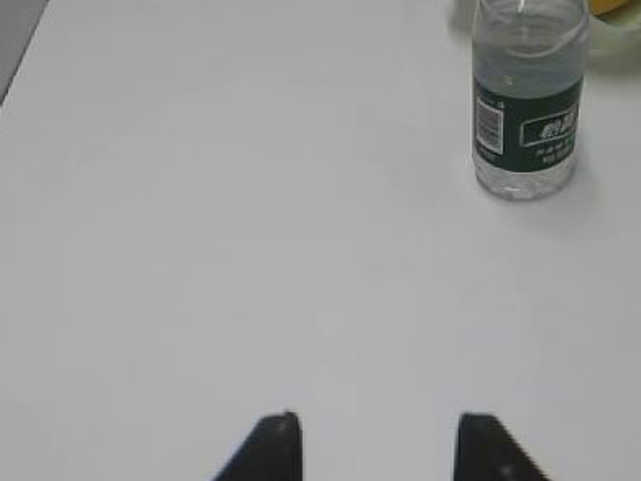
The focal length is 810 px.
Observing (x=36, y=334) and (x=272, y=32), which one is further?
(x=272, y=32)

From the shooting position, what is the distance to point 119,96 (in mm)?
599

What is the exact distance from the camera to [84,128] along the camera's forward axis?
1.895ft

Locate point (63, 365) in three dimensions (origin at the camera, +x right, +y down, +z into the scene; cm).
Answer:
(-13.7, 6.7, 43.8)

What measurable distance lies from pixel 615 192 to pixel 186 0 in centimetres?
39.2

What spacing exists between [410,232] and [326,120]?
0.395 ft

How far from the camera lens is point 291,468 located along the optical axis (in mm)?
105

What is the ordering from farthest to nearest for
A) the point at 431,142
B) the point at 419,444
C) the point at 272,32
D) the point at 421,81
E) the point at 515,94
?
the point at 272,32, the point at 421,81, the point at 431,142, the point at 515,94, the point at 419,444

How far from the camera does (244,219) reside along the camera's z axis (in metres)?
0.49

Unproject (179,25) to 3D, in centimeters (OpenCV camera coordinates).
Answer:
(-11.1, -17.1, 65.3)

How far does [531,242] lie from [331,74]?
0.21 m

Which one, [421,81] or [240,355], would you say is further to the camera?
[421,81]

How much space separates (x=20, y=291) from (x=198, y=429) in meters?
0.15

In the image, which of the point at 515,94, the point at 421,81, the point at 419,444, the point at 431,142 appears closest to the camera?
the point at 419,444

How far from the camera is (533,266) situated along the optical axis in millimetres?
434

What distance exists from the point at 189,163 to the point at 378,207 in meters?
0.14

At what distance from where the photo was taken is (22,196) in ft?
1.76

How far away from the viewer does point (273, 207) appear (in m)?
0.50

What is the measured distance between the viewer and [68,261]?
0.49 metres

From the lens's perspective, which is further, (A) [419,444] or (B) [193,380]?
(B) [193,380]

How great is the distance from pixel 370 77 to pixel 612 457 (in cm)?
31.6

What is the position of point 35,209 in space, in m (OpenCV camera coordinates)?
(-0.182, -0.020, 0.527)

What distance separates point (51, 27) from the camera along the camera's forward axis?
26.64 inches
